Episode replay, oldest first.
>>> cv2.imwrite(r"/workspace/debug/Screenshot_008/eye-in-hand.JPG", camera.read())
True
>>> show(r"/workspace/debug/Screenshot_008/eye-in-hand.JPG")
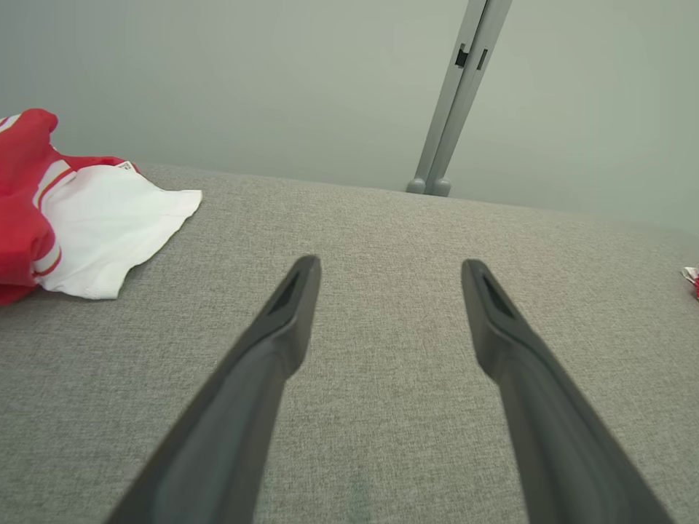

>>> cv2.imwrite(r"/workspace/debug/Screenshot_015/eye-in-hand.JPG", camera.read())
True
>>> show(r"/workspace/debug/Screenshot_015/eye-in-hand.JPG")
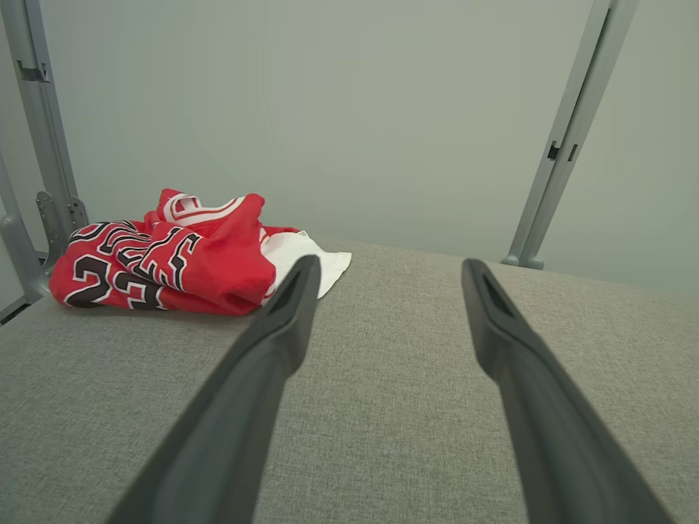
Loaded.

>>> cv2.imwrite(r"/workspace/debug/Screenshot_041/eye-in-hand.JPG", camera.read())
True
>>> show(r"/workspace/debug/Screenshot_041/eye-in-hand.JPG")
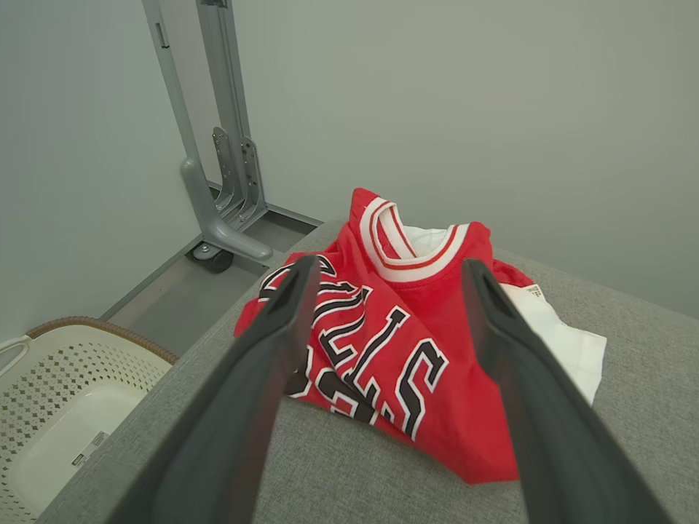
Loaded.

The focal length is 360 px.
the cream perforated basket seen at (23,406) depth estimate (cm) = 47.7
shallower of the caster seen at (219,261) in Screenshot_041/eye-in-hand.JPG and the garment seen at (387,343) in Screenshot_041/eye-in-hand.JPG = garment
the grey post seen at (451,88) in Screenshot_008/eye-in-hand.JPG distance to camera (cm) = 60.2
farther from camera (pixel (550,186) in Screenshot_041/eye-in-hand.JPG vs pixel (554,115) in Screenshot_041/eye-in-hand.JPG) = pixel (550,186) in Screenshot_041/eye-in-hand.JPG
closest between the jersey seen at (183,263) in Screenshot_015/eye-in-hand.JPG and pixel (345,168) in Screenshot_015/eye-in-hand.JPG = jersey seen at (183,263) in Screenshot_015/eye-in-hand.JPG
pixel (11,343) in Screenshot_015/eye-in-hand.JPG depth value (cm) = 27.1
